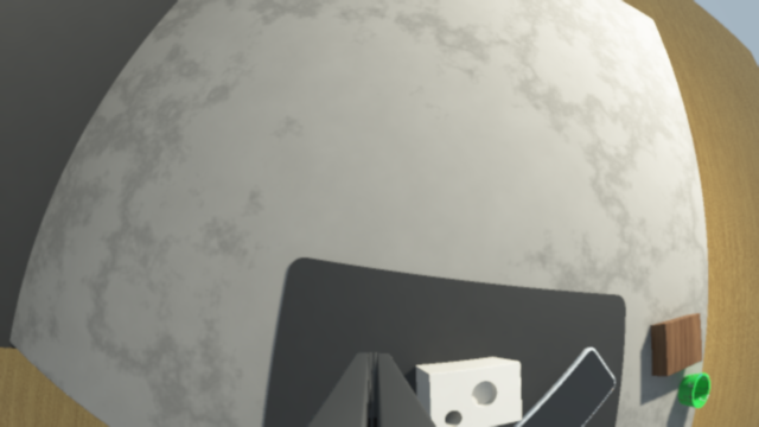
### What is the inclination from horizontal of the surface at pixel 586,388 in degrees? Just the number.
0

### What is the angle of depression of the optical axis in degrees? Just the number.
71

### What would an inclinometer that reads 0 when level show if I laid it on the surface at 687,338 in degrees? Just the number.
0

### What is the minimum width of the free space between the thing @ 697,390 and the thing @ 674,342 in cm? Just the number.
1.8

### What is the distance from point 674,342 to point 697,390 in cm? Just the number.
12.7

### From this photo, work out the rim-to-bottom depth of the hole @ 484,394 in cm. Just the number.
1.0

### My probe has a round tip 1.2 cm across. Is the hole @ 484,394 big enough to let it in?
yes

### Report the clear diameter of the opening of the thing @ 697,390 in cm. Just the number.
4.4

